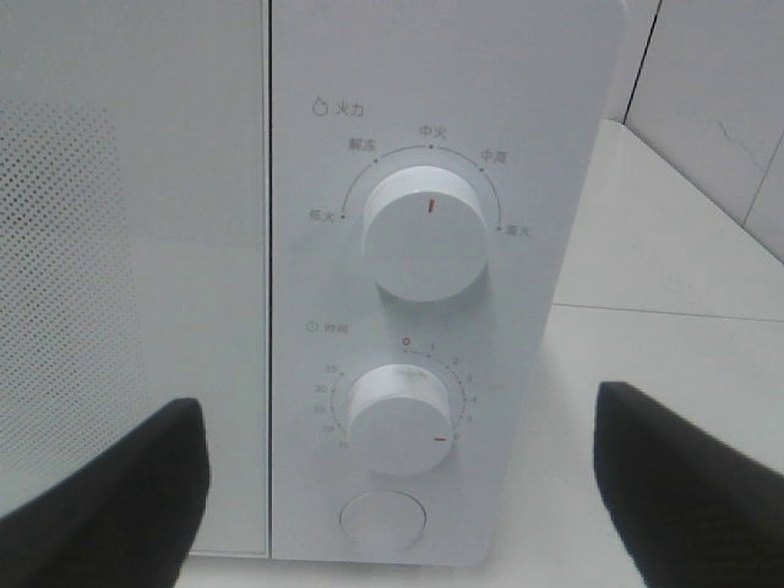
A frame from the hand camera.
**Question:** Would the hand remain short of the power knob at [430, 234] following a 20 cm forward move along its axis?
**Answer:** No.

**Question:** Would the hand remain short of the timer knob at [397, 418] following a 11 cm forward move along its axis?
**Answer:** No.

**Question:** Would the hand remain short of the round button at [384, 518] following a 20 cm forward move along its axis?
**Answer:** No.

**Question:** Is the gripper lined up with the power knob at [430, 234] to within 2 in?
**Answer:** Yes.

